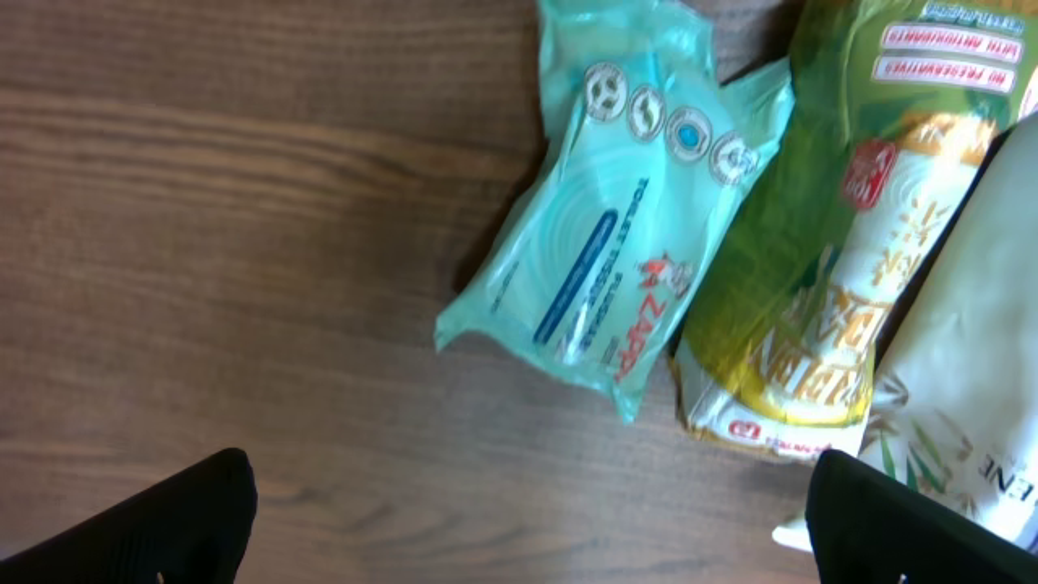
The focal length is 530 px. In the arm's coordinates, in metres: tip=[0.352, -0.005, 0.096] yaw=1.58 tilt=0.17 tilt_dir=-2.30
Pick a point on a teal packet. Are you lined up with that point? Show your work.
Teal packet: pixel (578, 292)
Where the gripper would land: (549, 323)
Offset right in the picture ~ 0.008 m
Offset up in the picture ~ 0.012 m
Picture right, in the arm's axes = (cos(yaw), sin(yaw)) = (cos(1.58), sin(1.58)) = (-0.009, 1.000)
Picture up, in the arm's axes = (-sin(yaw), cos(yaw)) = (-1.000, -0.009)
Move = offset right * picture right + offset up * picture up = 0.008 * (-0.009, 1.000) + 0.012 * (-1.000, -0.009) = (-0.012, 0.008) m
Target = tip + move = (0.352, -0.005) + (-0.012, 0.008) = (0.340, 0.003) m
Length of the move = sqrt((-0.012)**2 + 0.008**2) = 0.014 m
Lined up (within 0.02 m)? 0.014 < 0.02, so yes
